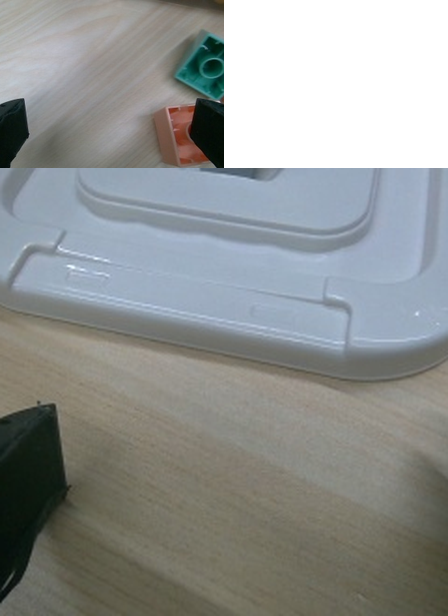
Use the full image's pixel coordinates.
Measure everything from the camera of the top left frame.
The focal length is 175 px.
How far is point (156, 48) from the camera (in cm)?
13.2
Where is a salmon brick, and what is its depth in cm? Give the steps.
Location: (181, 137)
Edge pixels: (171, 106), (187, 166)
Size in the image = √((187 − 171)² + (166 − 106)²) = 62 px
Actual size ≈ 3.0 cm
Depth = focal length × actual size / size in the image = 175 × 3.0 / 62 = 8.5 cm
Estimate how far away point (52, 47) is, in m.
0.131
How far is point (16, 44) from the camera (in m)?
0.131
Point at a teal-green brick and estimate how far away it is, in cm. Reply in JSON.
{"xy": [217, 65], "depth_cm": 10.9}
